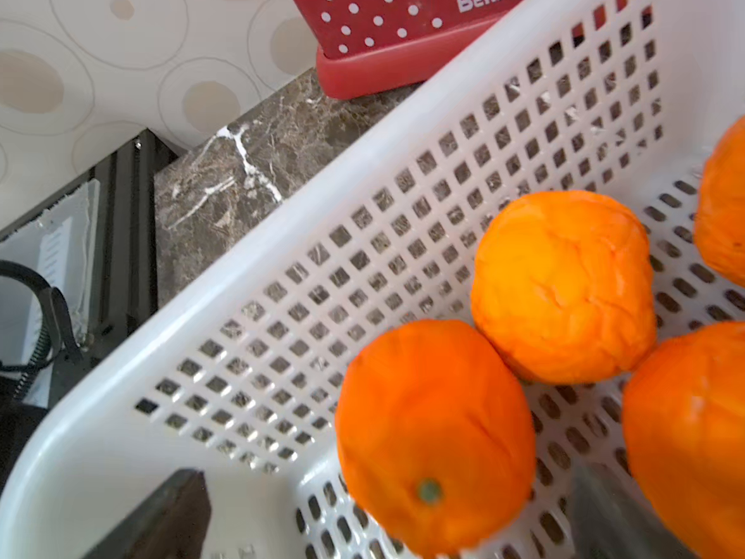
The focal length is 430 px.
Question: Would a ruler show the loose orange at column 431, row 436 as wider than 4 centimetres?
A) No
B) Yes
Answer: B) Yes

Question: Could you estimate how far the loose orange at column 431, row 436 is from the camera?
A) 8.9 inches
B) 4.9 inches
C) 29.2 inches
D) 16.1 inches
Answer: B) 4.9 inches

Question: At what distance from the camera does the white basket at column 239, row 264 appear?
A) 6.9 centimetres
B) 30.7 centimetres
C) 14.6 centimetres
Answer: C) 14.6 centimetres

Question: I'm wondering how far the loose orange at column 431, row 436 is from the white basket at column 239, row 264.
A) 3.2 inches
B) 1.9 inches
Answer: A) 3.2 inches

